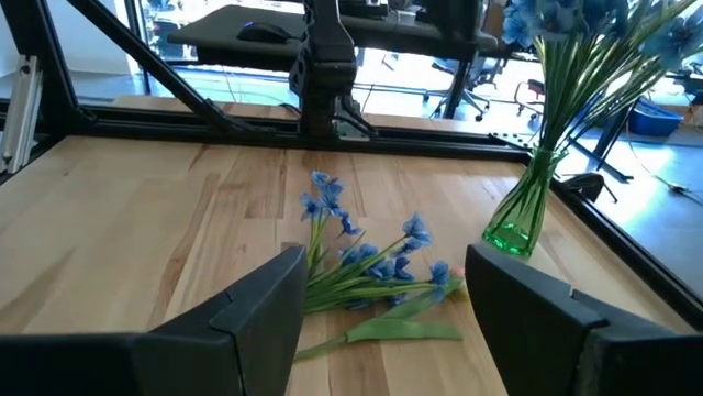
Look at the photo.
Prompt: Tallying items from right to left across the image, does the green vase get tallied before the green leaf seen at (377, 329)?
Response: yes

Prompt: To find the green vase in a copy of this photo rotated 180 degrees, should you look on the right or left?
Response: left

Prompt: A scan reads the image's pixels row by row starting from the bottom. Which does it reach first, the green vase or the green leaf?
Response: the green leaf

